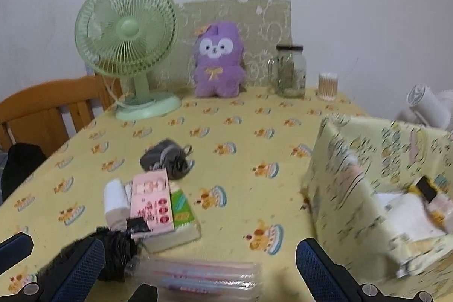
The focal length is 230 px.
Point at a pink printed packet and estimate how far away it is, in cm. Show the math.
Position in the image: (153, 205)
Opposite edges: (130, 205), (170, 200)
Size in the image = √((170 - 130)² + (205 - 200)²) = 40 px
Real size ≈ 4.0 cm
Distance = focal length · real size / size in the image = 230 · 4.0 / 40 = 23.0 cm
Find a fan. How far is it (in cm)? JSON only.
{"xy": [128, 28], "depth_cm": 36.0}
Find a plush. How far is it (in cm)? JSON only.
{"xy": [219, 60], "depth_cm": 53.9}
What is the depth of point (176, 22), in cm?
41.2
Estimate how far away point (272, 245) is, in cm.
19.9
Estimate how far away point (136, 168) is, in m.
0.34
